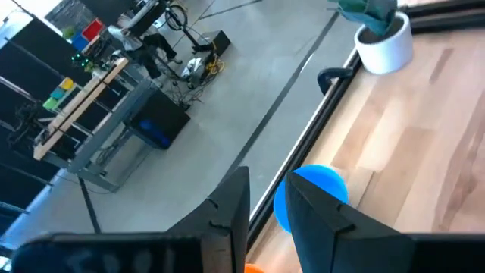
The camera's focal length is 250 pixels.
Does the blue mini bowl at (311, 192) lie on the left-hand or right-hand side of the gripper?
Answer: Right.
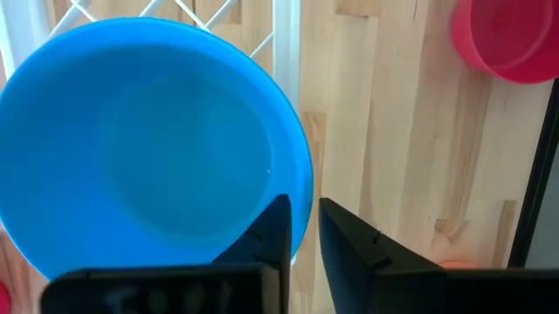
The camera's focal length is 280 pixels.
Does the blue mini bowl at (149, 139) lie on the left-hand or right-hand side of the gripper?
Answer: Left.
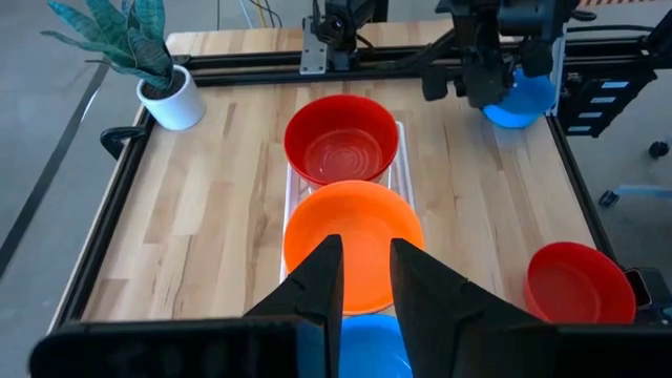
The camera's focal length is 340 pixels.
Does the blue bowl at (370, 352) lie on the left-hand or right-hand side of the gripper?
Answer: Right.
